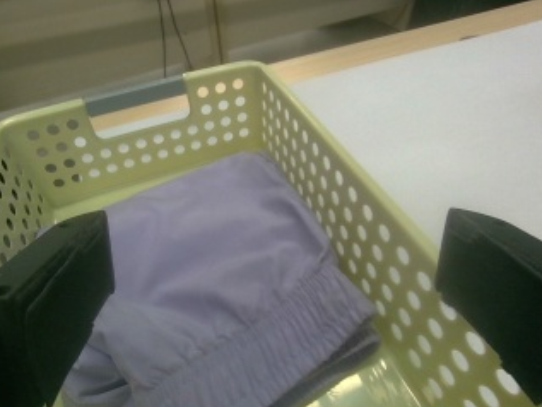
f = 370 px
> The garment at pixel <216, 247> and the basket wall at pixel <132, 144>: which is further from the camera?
The basket wall.
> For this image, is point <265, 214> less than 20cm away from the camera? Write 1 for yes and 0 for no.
0
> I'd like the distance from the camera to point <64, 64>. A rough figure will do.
118cm.
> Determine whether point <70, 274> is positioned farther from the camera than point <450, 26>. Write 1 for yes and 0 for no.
0
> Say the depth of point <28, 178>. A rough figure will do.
27cm.
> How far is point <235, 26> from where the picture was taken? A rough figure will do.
142cm.
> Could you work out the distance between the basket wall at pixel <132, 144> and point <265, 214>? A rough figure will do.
13cm.
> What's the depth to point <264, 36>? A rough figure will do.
150cm.
